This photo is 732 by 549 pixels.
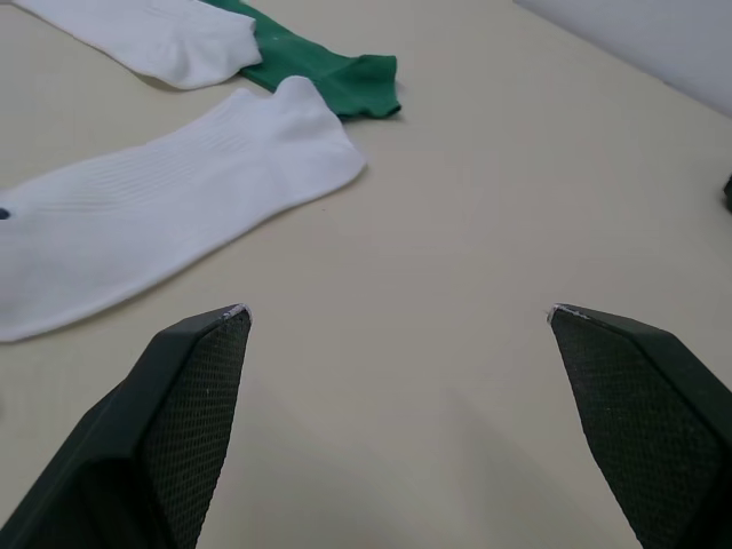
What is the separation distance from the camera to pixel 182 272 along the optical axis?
0.638 ft

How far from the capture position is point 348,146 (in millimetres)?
288

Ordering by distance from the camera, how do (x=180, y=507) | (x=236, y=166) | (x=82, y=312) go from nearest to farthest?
1. (x=180, y=507)
2. (x=82, y=312)
3. (x=236, y=166)

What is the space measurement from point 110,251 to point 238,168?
0.281ft

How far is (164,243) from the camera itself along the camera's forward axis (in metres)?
0.202

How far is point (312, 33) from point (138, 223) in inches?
10.72

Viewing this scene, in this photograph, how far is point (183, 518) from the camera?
0.065 m

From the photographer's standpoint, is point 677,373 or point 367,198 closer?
point 677,373

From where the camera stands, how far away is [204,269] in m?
0.199

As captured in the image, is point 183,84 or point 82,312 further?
point 183,84

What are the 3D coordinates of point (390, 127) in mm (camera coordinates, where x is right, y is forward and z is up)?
(18, 321, 104)

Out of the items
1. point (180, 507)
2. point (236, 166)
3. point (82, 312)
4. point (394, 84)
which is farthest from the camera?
point (394, 84)

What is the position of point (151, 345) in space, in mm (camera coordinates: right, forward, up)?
(-34, 71, -12)

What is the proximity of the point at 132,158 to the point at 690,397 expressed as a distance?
254mm

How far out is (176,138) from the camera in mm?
255

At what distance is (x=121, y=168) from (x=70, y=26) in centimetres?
16.0

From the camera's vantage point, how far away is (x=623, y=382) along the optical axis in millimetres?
75

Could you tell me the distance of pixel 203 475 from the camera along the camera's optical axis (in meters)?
0.073

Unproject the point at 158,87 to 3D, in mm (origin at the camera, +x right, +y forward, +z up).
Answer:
(-134, 287, 120)

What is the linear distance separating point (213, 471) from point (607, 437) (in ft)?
0.233

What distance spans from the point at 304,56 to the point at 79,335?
0.875 ft

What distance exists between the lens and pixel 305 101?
30.0 centimetres

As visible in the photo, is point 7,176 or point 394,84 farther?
point 394,84
